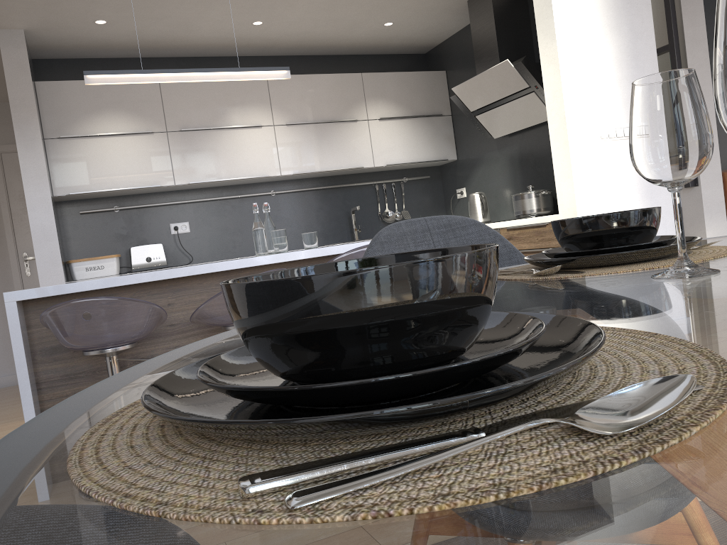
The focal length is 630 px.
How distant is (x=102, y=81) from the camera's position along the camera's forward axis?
294cm

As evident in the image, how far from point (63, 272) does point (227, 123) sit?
1.64 metres

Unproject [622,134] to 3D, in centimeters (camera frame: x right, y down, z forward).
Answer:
(151, -80, 366)

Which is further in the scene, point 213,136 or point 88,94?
point 213,136

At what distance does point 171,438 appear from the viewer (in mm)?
322

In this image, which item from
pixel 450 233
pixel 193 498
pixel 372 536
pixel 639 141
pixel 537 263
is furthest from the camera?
pixel 450 233

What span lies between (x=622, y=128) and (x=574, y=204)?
57 centimetres

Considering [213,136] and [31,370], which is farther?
[213,136]

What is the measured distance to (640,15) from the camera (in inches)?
147

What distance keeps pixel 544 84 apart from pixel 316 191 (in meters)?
2.37

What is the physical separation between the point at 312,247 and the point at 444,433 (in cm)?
282

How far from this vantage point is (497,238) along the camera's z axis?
147 cm

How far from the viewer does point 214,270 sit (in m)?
2.74

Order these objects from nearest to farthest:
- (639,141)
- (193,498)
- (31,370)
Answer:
(193,498)
(639,141)
(31,370)

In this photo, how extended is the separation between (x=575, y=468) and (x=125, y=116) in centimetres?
485

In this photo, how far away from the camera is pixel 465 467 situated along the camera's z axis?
0.75 feet

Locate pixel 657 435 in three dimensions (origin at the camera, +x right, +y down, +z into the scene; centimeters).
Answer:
(11, 6, 23)

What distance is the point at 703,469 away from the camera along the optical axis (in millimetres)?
204

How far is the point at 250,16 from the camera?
4.38 m

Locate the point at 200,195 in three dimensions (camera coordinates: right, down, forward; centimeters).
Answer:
(-131, -62, 507)

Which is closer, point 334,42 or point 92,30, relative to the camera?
point 92,30

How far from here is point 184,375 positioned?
40cm

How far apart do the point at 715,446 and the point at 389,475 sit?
12 centimetres
